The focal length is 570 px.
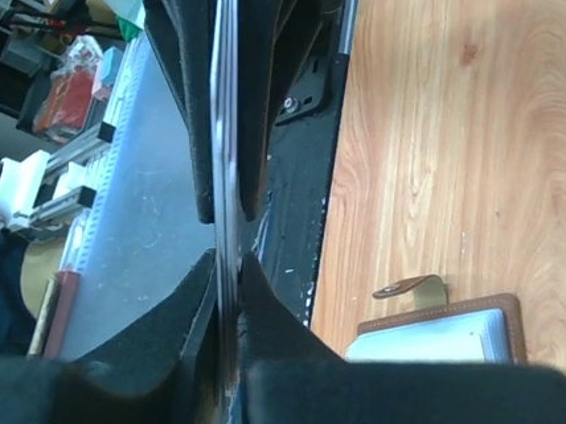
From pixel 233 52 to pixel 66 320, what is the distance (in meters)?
0.719

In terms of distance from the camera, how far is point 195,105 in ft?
0.393

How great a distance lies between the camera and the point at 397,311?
0.353 meters

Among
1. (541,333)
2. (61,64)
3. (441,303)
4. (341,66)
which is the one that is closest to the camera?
(541,333)

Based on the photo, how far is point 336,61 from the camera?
0.490 m

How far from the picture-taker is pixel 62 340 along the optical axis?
0.742 m

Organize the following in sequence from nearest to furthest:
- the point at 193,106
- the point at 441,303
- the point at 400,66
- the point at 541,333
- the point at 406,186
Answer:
the point at 193,106
the point at 541,333
the point at 441,303
the point at 406,186
the point at 400,66

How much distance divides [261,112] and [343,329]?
0.284m

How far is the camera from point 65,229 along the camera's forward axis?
952 mm

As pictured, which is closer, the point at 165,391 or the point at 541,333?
the point at 165,391

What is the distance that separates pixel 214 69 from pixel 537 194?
0.818 feet

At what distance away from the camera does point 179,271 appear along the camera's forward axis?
1.873 ft

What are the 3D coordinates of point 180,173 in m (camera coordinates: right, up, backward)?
(-0.118, 0.044, -0.645)

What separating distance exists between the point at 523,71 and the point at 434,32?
91mm

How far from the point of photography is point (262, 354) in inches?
3.22

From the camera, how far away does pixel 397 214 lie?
1.245 ft

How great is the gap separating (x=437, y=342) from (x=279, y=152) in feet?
0.831

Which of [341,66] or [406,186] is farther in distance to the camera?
[341,66]

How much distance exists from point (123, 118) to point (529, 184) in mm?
687

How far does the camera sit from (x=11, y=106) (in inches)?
157.55

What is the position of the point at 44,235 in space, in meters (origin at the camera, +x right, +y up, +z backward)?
(-0.442, -0.044, -1.032)

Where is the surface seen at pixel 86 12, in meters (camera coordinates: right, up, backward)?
(-1.226, 1.244, -3.432)

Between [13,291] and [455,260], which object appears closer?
[455,260]
